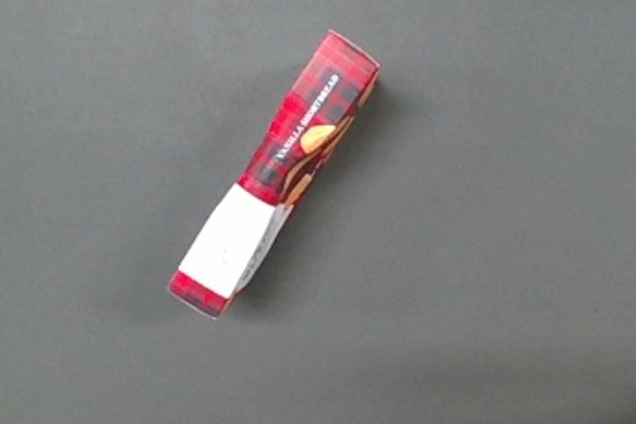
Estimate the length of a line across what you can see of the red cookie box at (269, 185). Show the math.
Physical size ≈ 20.9 cm
Edges: (192, 306), (358, 47)
Size in pixels = sqrt((358 - 192)^2 + (306 - 47)^2) = 308 px
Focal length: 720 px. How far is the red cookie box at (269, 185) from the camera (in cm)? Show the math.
Distance from the camera = focal length * physical size / size in pixels = 720 * 20.9 / 308 = 48.9 cm
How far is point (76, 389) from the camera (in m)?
0.617
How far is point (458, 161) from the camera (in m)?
0.584
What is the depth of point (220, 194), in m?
0.588
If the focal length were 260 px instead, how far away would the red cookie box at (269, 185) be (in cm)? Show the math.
Distance from the camera = focal length * physical size / size in pixels = 260 * 20.9 / 308 = 17.6 cm
